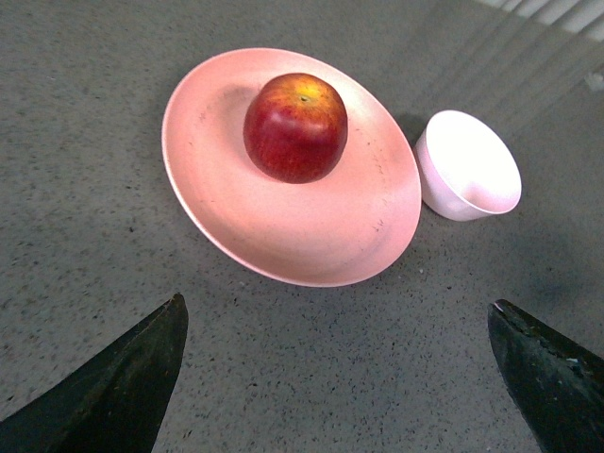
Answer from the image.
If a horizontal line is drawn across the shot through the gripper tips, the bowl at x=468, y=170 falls above it.
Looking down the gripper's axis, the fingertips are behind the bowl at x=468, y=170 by 12.3 inches.
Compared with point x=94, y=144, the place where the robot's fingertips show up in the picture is lower.
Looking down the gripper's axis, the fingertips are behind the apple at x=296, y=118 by 7.3 inches.
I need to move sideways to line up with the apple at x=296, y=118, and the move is 0.5 inches to the left.
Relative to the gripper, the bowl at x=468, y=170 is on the right.
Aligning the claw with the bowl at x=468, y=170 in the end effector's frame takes 6.9 inches to the right and 3.0 inches down.
